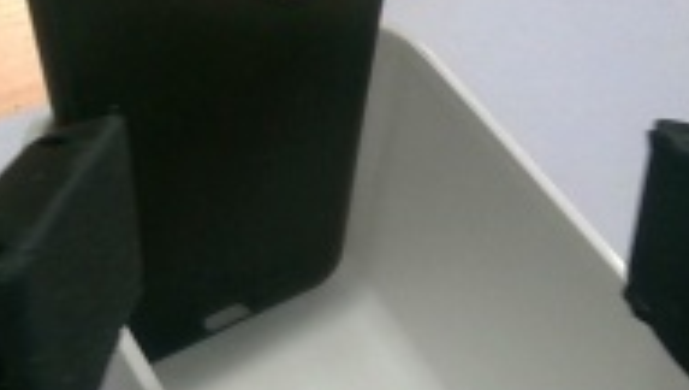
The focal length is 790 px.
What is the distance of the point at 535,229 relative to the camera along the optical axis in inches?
6.90

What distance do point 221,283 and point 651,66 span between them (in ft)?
0.761

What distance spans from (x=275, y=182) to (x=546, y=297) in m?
0.074

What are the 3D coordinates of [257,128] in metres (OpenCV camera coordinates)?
(-0.021, -0.016, 0.188)

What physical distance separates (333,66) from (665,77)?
0.716 feet

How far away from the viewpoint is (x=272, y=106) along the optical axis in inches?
7.32

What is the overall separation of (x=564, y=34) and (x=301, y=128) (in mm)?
205

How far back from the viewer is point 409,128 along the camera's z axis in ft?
0.670

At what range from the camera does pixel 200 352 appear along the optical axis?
0.765ft

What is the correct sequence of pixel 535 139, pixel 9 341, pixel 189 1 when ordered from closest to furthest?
pixel 9 341
pixel 189 1
pixel 535 139

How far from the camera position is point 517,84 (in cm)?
33.4

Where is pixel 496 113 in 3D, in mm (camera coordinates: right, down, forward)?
(61, -33, 321)

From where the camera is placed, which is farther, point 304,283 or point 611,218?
point 611,218

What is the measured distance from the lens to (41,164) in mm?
95

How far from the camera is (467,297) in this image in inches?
8.16

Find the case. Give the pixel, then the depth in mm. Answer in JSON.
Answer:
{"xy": [203, 81], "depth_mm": 170}

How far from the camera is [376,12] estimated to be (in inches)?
7.26

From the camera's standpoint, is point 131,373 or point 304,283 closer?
point 131,373

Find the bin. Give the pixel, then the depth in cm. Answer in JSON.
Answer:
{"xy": [510, 225], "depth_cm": 18.2}
